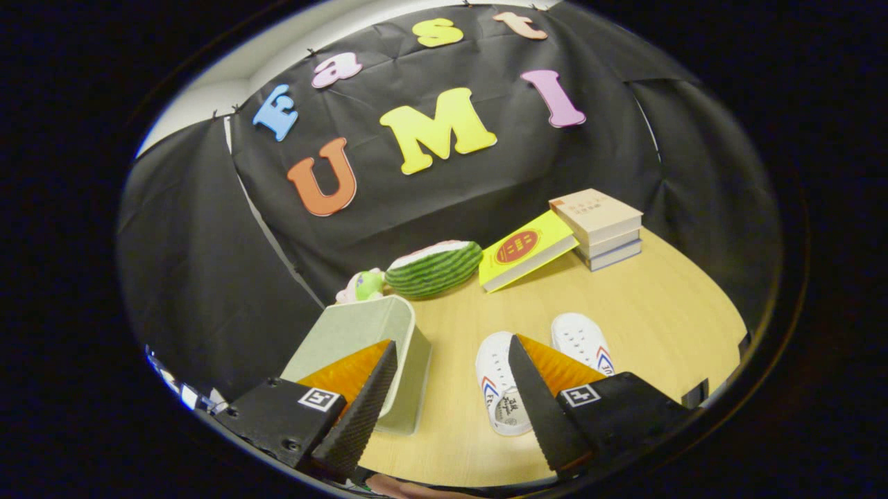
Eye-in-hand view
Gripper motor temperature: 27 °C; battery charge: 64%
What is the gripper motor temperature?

27 °C

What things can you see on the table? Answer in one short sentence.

There is a pale green box, a pair of white shoes, a watermelon-like object, some books and a small pink and green item.

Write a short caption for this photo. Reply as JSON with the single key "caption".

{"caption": "A fisheye view of a gripper over a wooden table, with colourful letters on a black cloth behind it"}

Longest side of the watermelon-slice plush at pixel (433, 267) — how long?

11.4 in

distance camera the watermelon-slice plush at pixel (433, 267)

23.3 in

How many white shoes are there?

Two white shoes.

